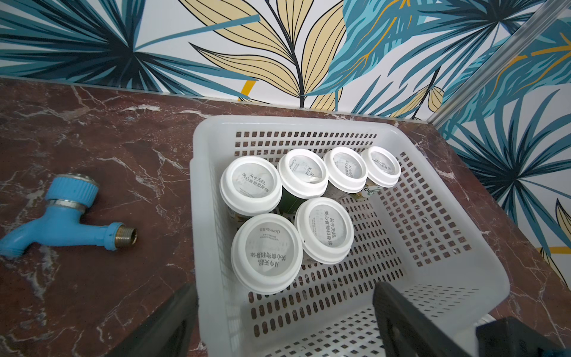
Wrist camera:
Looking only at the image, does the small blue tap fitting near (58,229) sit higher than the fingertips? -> yep
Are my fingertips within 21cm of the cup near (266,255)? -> yep
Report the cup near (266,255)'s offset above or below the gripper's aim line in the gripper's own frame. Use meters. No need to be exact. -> down 0.07
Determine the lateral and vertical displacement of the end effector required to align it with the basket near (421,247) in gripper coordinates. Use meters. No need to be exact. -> right 0.22, down 0.15
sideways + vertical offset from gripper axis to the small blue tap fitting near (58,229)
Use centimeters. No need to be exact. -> left 23, down 5
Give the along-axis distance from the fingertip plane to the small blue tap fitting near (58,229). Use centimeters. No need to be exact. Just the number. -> 10
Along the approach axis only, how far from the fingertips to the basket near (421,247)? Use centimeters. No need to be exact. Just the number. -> 18
